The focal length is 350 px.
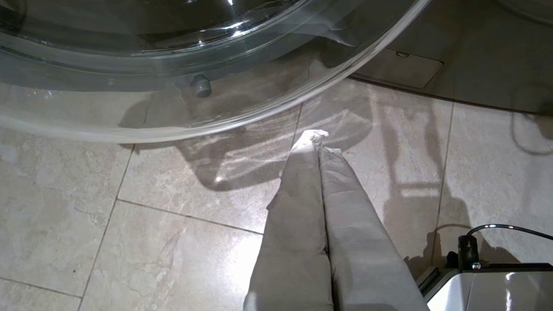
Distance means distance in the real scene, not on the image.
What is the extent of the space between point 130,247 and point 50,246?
0.165m

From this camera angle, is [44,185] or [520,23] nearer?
[520,23]

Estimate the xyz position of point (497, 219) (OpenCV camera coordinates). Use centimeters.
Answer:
(46.5, 13.3, 70.8)

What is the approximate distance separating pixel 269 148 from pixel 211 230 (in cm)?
21.1

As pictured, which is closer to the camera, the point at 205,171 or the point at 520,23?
the point at 520,23

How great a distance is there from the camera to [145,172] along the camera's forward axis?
2.437ft

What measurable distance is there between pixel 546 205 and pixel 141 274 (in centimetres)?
85.5

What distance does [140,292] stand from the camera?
0.678 m

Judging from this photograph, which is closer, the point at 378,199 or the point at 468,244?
the point at 468,244

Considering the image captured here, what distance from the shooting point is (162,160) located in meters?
0.750

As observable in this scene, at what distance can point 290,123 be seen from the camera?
770mm

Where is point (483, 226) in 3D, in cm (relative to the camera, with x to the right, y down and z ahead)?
(43.0, 14.6, 70.1)

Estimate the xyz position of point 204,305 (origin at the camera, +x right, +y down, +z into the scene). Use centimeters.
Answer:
(-14.2, 29.3, 66.9)

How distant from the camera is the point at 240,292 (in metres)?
0.678

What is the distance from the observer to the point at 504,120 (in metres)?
0.770

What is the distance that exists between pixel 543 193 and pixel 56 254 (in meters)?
1.025

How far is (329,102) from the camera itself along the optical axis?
782mm

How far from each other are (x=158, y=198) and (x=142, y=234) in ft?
0.258

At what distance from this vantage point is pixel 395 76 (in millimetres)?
734

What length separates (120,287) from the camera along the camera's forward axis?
68.2cm

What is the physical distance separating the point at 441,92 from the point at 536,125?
0.237 metres
